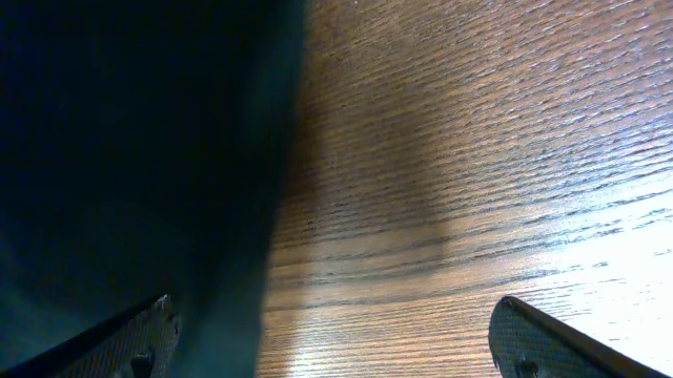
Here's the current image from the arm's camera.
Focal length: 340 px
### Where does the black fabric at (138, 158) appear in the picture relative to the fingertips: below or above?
above

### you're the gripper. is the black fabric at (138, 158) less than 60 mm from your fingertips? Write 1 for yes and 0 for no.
0

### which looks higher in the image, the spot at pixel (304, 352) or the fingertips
the fingertips

